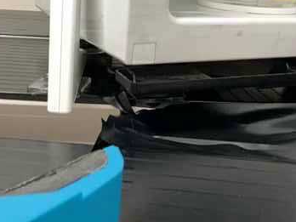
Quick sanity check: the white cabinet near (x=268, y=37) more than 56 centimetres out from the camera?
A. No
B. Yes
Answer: A. No
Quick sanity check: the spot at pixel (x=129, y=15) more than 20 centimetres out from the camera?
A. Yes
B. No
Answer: A. Yes
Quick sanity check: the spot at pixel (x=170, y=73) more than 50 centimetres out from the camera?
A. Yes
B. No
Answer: B. No
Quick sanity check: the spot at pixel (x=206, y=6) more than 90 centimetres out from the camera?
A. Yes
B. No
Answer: B. No
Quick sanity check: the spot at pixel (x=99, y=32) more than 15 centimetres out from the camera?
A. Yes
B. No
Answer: A. Yes
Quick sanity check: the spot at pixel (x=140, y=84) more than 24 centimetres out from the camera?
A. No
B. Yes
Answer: B. Yes
